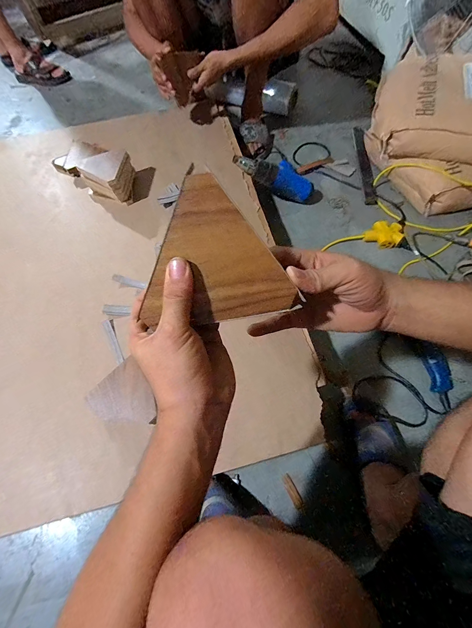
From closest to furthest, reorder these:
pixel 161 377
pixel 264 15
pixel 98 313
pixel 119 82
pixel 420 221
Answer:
pixel 161 377 → pixel 98 313 → pixel 264 15 → pixel 420 221 → pixel 119 82

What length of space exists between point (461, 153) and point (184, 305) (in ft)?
3.463

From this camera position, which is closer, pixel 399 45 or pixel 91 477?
pixel 91 477

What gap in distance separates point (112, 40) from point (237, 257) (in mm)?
2156

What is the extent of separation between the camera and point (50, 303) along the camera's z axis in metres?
0.694

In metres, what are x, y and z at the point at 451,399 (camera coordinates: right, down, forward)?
(0.513, 0.204, 0.664)

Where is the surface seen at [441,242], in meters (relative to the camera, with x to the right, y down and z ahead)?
(0.645, -0.226, 0.876)

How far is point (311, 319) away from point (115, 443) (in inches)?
18.11

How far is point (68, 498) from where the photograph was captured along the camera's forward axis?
0.520 metres

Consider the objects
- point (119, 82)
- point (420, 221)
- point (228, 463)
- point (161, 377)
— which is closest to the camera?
point (161, 377)

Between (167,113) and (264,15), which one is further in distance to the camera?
(167,113)

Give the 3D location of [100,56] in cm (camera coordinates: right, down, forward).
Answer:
(-73.1, -139.4, 150.7)

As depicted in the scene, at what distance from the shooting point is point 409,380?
0.693 m

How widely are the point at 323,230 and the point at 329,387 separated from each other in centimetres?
52.5

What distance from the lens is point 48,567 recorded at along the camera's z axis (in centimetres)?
55.0

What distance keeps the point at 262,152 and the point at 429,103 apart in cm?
53.3

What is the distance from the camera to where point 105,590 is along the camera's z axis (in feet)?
0.718

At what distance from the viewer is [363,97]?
1.208 metres

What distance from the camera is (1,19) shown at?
3.971 ft

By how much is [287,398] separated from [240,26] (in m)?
1.024

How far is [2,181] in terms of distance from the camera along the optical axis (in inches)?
36.06

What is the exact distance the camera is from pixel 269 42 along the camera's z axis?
800 mm

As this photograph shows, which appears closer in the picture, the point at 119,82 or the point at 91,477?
the point at 91,477
